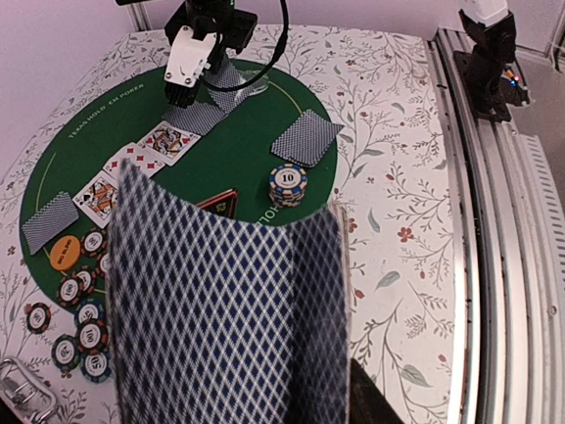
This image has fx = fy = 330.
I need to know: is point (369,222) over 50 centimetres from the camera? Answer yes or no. no
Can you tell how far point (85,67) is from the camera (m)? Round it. 0.60 metres
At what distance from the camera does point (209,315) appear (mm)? 66 millimetres
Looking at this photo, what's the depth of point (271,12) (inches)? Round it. 26 inches
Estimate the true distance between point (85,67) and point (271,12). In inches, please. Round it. 17 inches
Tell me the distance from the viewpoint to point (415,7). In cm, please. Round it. 59 centimetres
